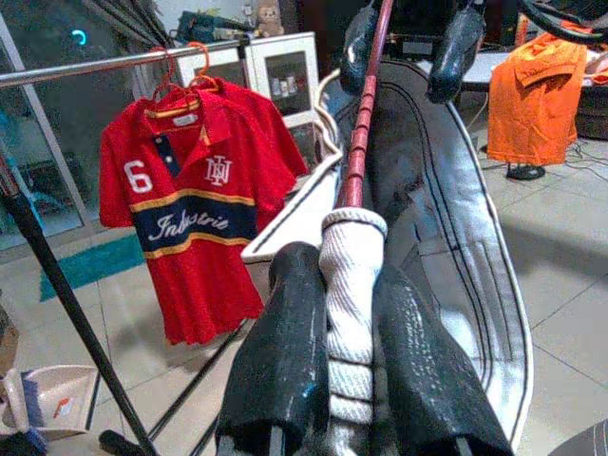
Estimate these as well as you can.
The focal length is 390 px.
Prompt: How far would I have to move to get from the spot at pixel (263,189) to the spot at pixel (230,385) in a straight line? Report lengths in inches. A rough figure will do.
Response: Best guess: 34 inches.

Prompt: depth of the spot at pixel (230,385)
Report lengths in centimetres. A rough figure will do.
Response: Depth: 6 centimetres.

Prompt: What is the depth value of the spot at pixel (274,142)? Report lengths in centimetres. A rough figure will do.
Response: 95 centimetres from the camera.

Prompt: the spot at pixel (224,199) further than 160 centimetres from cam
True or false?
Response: false

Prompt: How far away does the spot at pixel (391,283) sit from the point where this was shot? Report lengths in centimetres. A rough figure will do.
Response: Close to 8 centimetres.

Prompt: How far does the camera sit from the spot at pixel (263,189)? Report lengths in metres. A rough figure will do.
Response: 0.92 metres or so.

